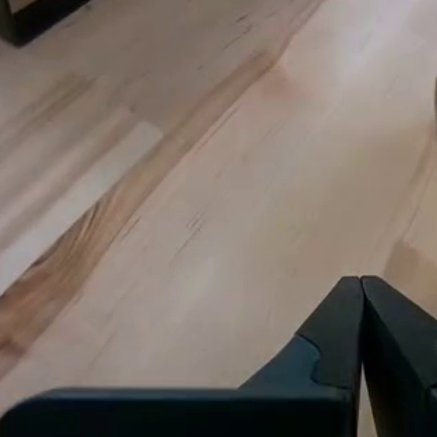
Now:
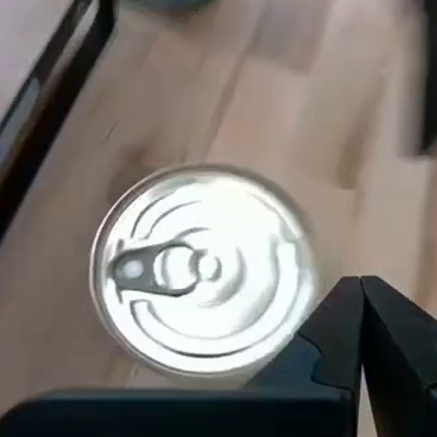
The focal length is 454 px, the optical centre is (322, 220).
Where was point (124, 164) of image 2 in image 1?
out of view
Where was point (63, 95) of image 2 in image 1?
out of view
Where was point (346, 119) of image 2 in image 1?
out of view
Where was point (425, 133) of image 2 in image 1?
moved
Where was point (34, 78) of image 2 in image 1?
out of view
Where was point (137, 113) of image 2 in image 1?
out of view
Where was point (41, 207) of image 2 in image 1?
out of view
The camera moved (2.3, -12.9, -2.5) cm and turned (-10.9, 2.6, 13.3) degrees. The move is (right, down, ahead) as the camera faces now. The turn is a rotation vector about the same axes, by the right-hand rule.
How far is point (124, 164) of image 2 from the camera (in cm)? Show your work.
Same point in image 1: out of view, so can't triangulate
Depth ≈ 22.1 cm
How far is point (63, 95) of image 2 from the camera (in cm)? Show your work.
Same point in image 1: out of view, so can't triangulate
Depth ≈ 22.4 cm
